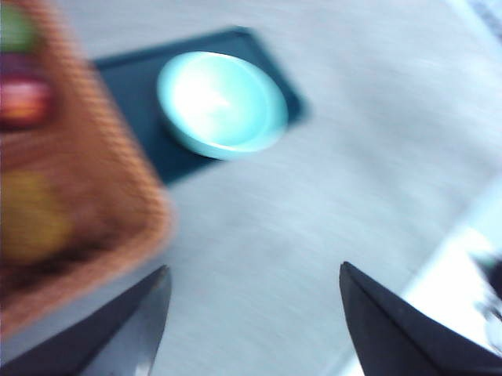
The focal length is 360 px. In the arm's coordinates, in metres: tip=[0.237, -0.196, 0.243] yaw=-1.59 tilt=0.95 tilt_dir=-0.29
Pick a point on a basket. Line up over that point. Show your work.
Basket: pixel (86, 150)
Going straight down, the gripper lands at: (166, 351)
Offset right in the image ≈ -0.095 m
Offset up in the image ≈ 0.154 m
Image right, in the arm's axes = (cos(yaw), sin(yaw)) = (cos(-1.59), sin(-1.59)) = (-0.019, -1.000)
Image up, in the arm's axes = (-sin(yaw), cos(yaw)) = (1.000, -0.019)
Move = offset right × image right + offset up × image up = -0.095 × (-0.019, -1.000) + 0.154 × (1.000, -0.019) = (0.156, 0.092) m
Target = tip + move = (0.237, -0.196) + (0.156, 0.092) = (0.393, -0.104) m
Length of the move = √(0.156² + 0.092²) = 0.181 m
Lined up already (within 0.02 m)? 0.181 ≥ 0.02, so no
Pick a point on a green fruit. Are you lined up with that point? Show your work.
Green fruit: pixel (18, 35)
Going straight down, the gripper lands at: (166, 351)
Offset right in the image ≈ -0.164 m
Offset up in the image ≈ 0.229 m
Image right, in the arm's axes = (cos(yaw), sin(yaw)) = (cos(-1.59), sin(-1.59)) = (-0.019, -1.000)
Image up, in the arm's axes = (-sin(yaw), cos(yaw)) = (1.000, -0.019)
Move = offset right × image right + offset up × image up = -0.164 × (-0.019, -1.000) + 0.229 × (1.000, -0.019) = (0.232, 0.160) m
Target = tip + move = (0.237, -0.196) + (0.232, 0.160) = (0.469, -0.036) m
Length of the move = √(0.232² + 0.160²) = 0.282 m
Lined up (within 0.02 m)? 0.282 ≥ 0.02, so no
